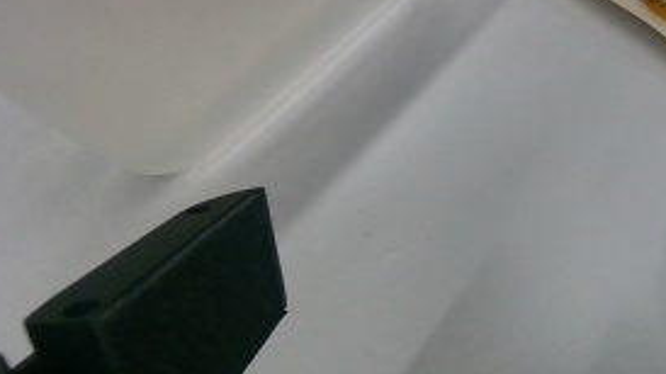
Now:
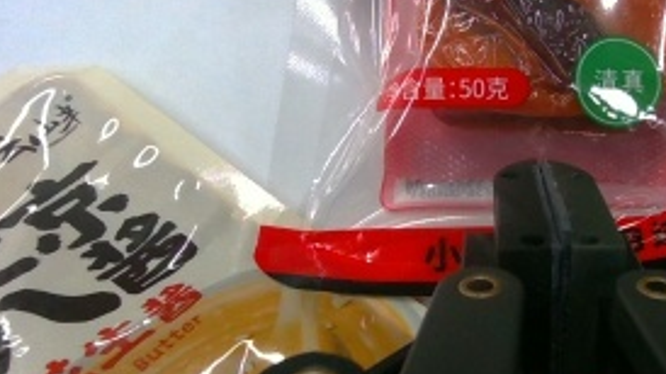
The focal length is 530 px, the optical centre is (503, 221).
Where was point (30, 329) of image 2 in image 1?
out of view
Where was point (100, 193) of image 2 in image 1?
out of view
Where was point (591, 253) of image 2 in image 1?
moved
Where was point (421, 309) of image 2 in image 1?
out of view
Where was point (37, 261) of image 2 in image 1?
out of view
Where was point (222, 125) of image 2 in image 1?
out of view
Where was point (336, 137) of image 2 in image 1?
out of view
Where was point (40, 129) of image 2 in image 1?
out of view
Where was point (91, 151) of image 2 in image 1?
out of view
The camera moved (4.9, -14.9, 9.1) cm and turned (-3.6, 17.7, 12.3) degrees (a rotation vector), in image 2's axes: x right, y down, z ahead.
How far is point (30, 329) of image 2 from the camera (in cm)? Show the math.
In image 1: out of view, so can't triangulate
Depth by eye ≈ 8.6 cm
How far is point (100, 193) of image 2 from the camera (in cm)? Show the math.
In image 1: out of view, so can't triangulate
Depth by eye ≈ 10.4 cm
